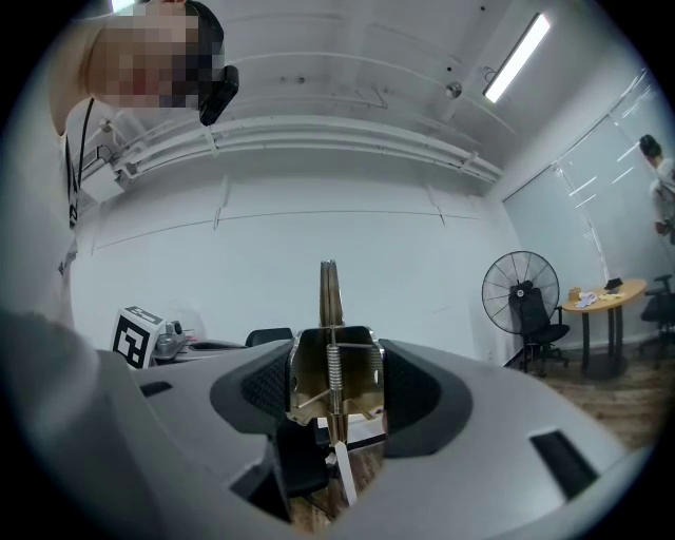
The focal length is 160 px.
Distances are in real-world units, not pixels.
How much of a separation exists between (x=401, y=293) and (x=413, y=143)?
5.053ft

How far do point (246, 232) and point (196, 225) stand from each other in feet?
1.758

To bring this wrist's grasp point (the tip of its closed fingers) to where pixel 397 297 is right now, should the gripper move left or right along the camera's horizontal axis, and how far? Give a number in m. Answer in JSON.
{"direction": "right", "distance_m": 0.495}

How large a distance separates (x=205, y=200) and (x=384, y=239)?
1.800m

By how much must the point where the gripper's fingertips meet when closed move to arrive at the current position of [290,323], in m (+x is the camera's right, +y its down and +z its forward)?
(-0.357, 0.373, 1.000)

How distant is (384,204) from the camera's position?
5.172ft

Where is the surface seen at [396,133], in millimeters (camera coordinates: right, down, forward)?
(521, -1230, 1188)

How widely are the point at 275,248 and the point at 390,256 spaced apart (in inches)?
39.30

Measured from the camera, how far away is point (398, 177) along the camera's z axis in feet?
5.762

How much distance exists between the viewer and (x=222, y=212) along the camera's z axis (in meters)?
1.229

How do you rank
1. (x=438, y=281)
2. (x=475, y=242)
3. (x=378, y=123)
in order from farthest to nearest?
(x=475, y=242) > (x=438, y=281) > (x=378, y=123)

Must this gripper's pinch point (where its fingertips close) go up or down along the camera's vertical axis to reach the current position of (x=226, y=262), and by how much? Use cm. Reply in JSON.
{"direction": "up", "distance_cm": 8.0}

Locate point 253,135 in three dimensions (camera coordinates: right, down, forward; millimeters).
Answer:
(-775, -1168, 1091)

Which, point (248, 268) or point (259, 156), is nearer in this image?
point (248, 268)

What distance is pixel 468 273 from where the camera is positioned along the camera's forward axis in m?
1.531

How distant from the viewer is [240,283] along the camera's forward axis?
43.54 inches

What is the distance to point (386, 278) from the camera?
133.9cm

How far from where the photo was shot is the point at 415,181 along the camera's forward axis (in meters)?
1.794

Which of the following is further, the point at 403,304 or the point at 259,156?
the point at 259,156

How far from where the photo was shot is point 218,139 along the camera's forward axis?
1.033 metres

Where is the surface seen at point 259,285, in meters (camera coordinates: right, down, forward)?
(-0.608, 0.151, 1.132)

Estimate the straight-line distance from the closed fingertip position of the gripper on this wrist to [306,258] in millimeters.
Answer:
1190

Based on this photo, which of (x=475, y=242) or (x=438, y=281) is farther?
(x=475, y=242)

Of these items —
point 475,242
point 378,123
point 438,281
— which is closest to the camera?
point 378,123

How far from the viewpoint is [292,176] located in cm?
148.3

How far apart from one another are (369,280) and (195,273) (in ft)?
4.788

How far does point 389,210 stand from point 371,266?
2.172ft
